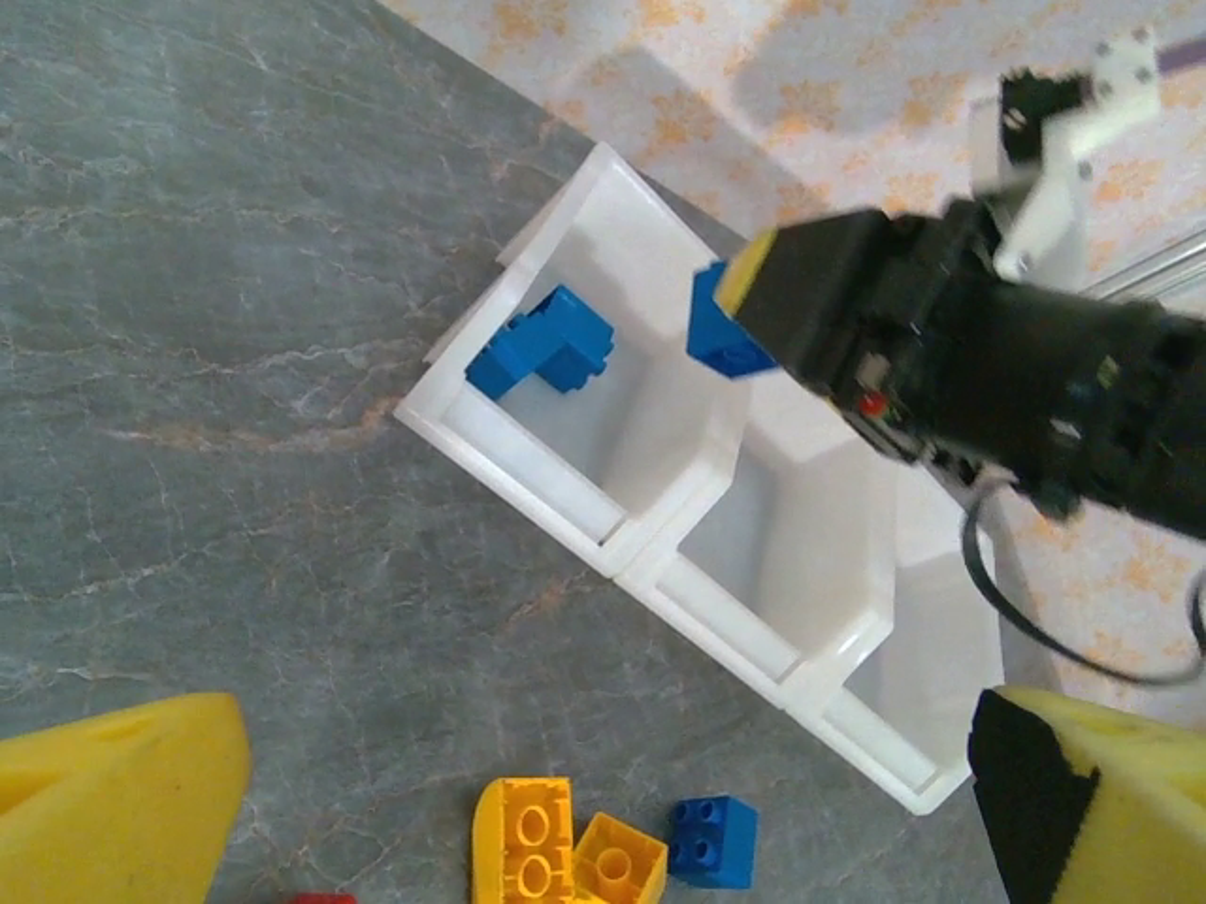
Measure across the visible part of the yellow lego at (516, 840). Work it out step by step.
Actual span ~ 3.6 cm
Edge pixels: (473, 840), (571, 840)
Apparent span = 571 - 473 = 98 px
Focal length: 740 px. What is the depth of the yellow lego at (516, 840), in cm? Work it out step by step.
Distance from the camera = focal length * actual span / apparent span = 740 * 3.6 / 98 = 27.2 cm
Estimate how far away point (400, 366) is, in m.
0.338
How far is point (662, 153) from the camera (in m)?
0.581
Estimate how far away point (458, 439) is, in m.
0.300
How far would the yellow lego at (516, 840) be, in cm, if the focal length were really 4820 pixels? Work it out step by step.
Distance from the camera = focal length * actual span / apparent span = 4820 * 3.6 / 98 = 177.1 cm
